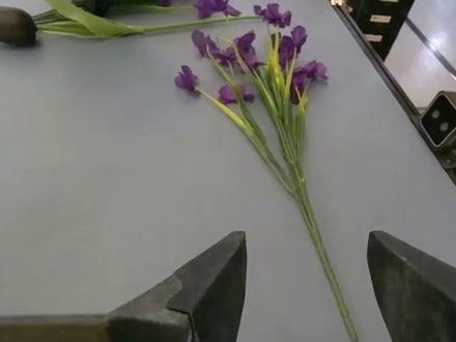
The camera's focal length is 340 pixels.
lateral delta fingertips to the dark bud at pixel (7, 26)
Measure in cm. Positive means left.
+27.0
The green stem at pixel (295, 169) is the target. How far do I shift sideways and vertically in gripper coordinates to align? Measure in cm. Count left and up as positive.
-0.6, -3.0
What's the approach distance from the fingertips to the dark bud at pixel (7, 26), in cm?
25.6
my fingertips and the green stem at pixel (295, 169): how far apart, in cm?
19.3
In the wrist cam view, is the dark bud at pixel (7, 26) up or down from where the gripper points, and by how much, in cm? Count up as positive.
+9.4
